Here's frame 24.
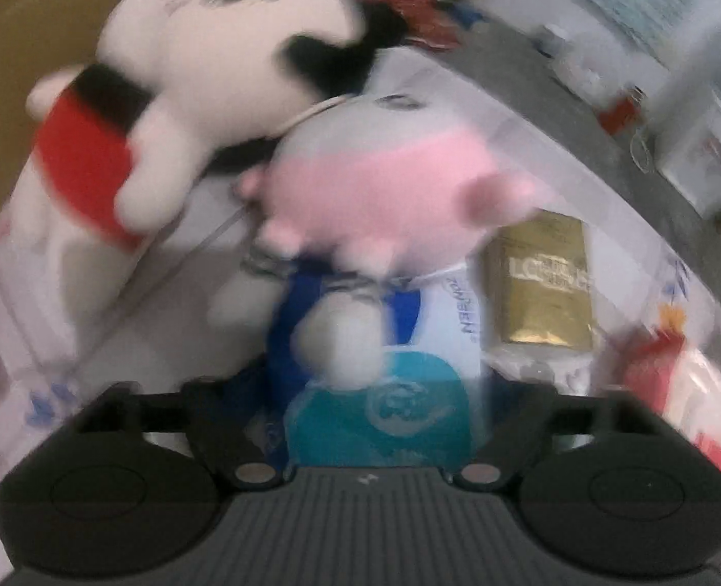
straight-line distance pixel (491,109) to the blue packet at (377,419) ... 22 centimetres
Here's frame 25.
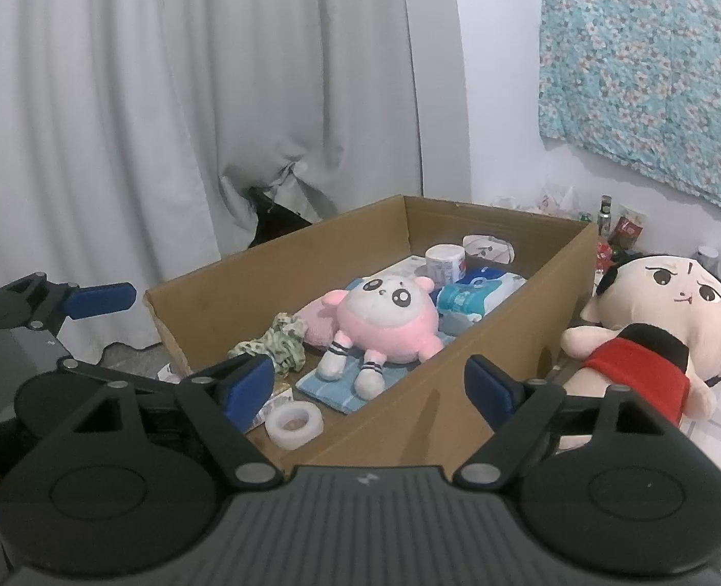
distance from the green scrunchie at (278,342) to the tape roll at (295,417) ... 9 centimetres
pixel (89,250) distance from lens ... 99 centimetres
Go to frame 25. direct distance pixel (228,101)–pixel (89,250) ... 69 centimetres
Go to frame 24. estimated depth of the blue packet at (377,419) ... 11 centimetres
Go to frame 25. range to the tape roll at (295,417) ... 31 centimetres
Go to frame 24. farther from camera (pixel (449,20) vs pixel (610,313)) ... pixel (449,20)
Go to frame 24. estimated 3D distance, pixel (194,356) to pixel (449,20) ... 140 centimetres
